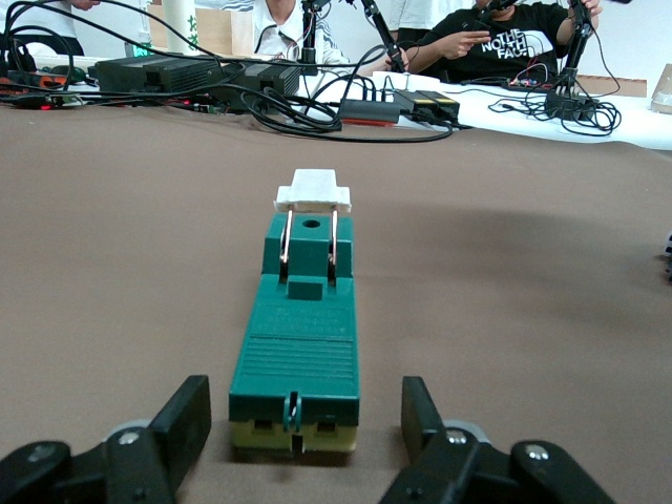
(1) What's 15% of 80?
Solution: 15% of 80 is 12.
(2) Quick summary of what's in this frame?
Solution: A green, white and yellow plastic device with metal clips sits on a brown surface in front of a black gripper, with cables, electronics and people in the background.
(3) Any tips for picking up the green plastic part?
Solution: Grip it by the sides of its body and avoid pulling on the metal clips.
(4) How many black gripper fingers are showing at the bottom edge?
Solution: Two
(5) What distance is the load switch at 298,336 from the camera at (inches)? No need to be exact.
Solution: Roughly 6 inches.
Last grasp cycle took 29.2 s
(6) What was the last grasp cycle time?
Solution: 29.2 s
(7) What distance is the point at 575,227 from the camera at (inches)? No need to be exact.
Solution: Roughly 13 inches.
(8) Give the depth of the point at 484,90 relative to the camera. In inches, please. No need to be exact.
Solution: Roughly 41 inches.
